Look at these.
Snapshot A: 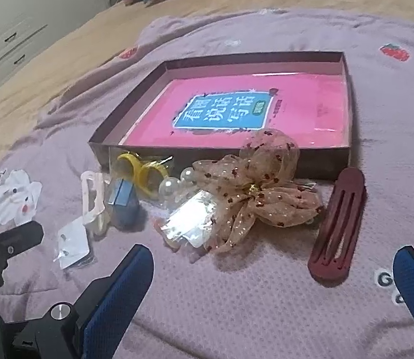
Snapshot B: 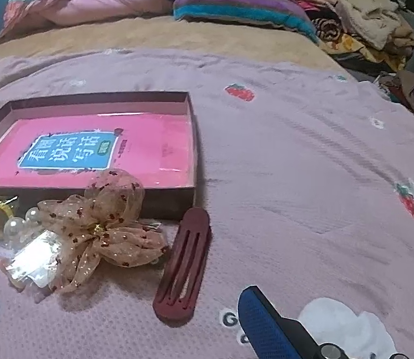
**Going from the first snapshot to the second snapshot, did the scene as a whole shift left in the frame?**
yes

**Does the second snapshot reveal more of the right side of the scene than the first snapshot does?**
yes

